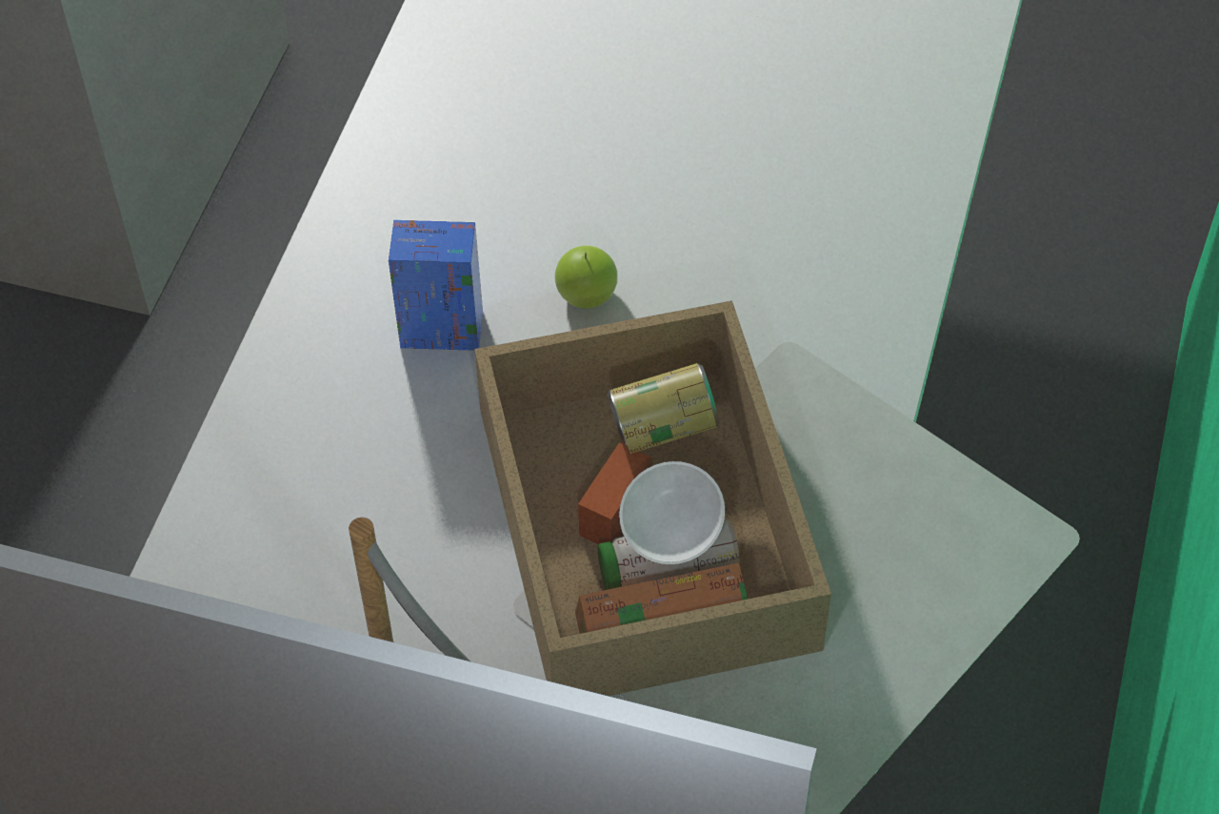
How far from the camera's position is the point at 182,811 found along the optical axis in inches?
86.20

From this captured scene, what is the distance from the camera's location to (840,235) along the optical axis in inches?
109.17

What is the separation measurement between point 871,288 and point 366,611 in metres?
0.852

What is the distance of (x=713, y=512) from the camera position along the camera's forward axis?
242.4cm

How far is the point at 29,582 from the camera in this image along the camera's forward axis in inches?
73.83

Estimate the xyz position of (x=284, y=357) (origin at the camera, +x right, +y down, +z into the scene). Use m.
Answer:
(-0.388, -0.058, 2.669)

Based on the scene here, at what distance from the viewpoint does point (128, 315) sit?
367.4 centimetres

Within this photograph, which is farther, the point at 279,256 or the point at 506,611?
the point at 279,256

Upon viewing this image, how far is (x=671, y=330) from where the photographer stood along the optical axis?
2555mm

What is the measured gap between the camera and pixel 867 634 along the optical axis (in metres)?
2.441

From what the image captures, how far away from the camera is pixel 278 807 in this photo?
83.21 inches

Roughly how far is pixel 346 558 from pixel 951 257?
83.4cm

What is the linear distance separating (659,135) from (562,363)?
44.9 centimetres

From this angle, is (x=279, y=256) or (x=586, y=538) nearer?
(x=586, y=538)

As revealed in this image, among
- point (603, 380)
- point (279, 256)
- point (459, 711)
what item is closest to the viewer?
point (459, 711)

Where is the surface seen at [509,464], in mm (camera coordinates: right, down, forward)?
(-109, 63, 2430)

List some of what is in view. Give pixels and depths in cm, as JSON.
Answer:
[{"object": "bowl", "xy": [671, 513], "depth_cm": 244.1}, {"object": "box", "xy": [436, 284], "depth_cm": 257.3}]

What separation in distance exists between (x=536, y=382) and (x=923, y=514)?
0.465m
